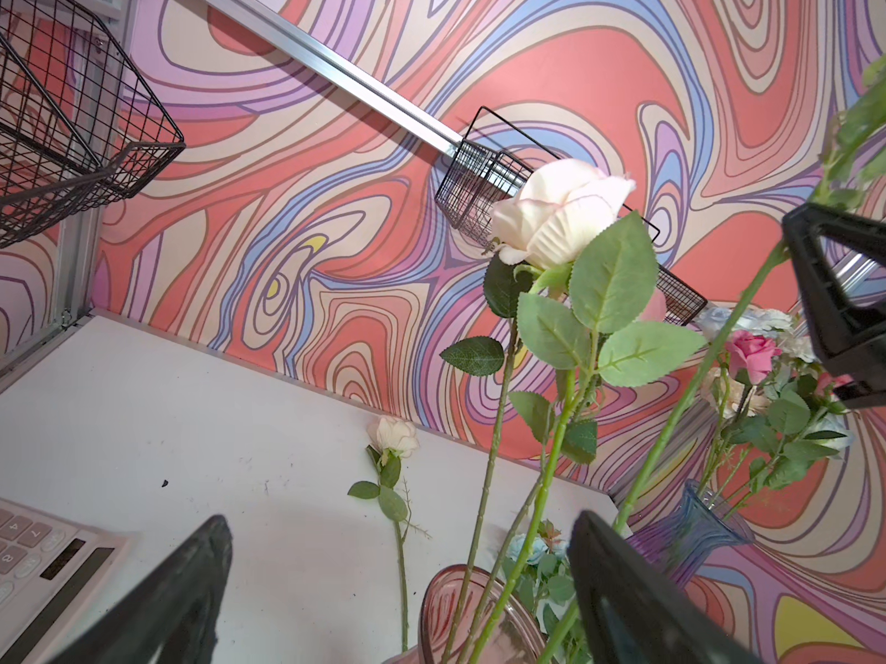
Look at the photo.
**What's the forward offset of the pink vase at (518,642) from the fingertips along the tool axis?**
Approx. 73 mm.

**Relative to my fingertips, how far to the side is the pink vase at (518,642)?**
Right 83 mm.

